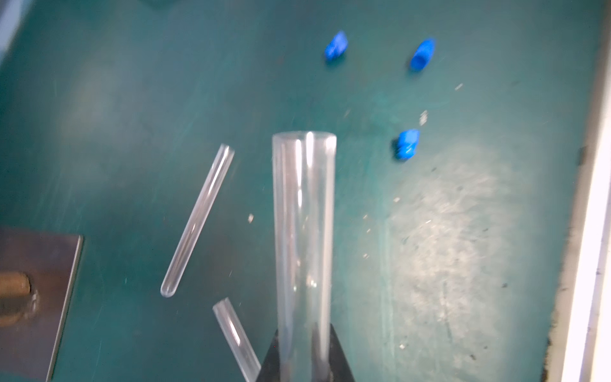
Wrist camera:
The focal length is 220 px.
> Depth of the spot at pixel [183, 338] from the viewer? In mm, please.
about 192 mm
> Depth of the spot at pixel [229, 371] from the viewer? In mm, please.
about 181 mm
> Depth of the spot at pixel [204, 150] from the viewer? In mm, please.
about 235 mm
